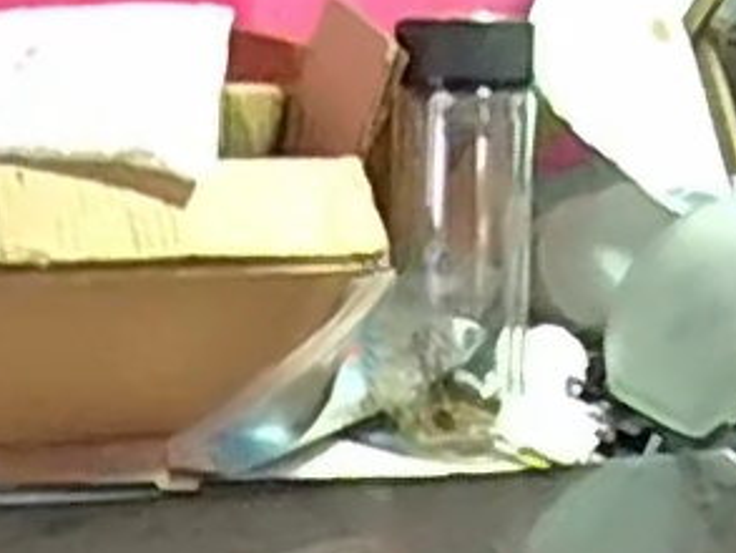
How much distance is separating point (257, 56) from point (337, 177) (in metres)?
0.140

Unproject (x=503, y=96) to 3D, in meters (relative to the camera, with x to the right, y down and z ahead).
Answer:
(0.065, -0.085, 0.733)

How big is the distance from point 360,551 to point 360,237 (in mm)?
174

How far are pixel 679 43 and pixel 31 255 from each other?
0.425 metres

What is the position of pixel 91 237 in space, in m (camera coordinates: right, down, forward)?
(-0.117, -0.016, 0.651)

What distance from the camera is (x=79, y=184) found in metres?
0.662

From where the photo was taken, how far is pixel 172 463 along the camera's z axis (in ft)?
2.359

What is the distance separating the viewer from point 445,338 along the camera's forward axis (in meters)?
0.803

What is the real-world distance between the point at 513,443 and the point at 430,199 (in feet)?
0.426

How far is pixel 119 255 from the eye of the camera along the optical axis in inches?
25.65

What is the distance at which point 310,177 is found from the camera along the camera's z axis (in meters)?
0.706

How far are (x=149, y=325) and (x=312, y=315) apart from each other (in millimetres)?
81

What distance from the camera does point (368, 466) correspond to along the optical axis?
0.741 meters

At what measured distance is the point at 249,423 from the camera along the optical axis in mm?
746

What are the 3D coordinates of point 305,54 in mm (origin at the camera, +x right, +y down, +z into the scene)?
(-32, -114, 798)

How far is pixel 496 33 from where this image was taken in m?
0.722

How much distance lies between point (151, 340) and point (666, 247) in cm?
25.6

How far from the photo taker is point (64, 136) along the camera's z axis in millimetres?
691
